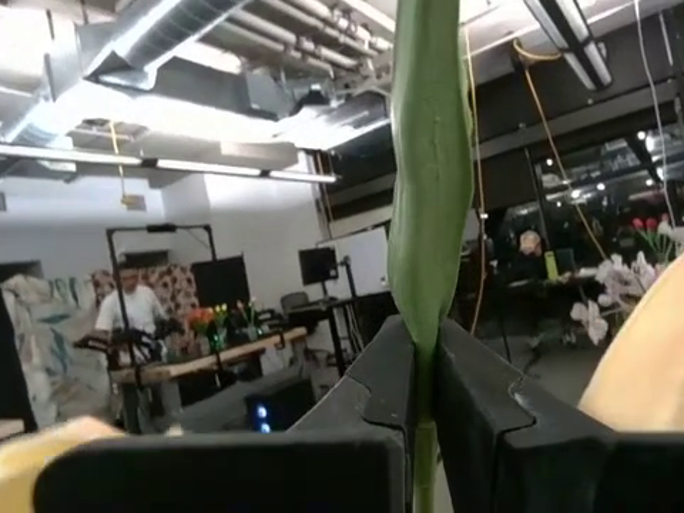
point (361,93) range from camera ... 428.9 centimetres
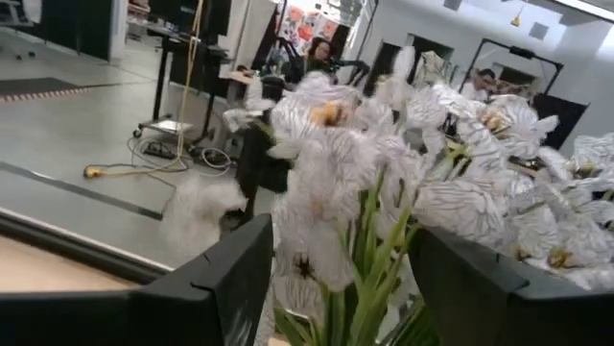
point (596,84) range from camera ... 369.9 centimetres
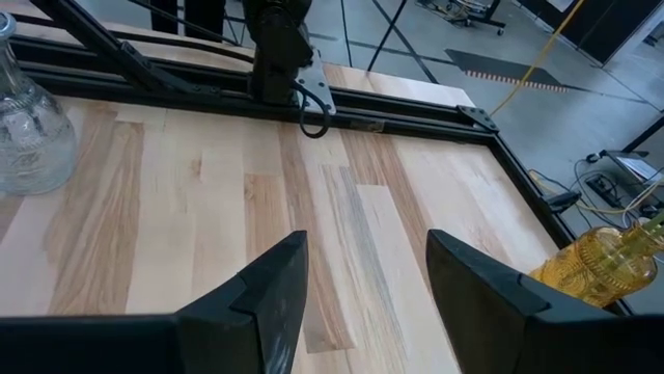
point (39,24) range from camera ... 41.6 centimetres
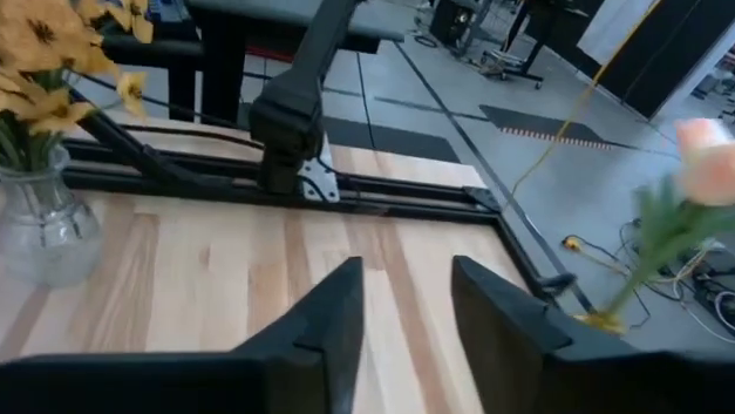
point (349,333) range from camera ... 8.0 centimetres
